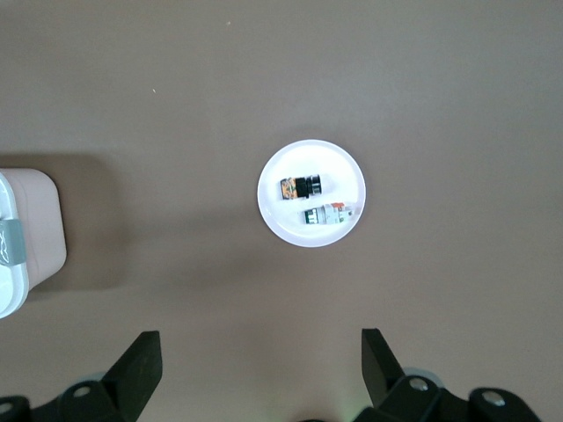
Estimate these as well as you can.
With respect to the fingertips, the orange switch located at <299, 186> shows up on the right side of the frame.
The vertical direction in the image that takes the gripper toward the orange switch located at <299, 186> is up.
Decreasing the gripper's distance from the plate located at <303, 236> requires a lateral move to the right.
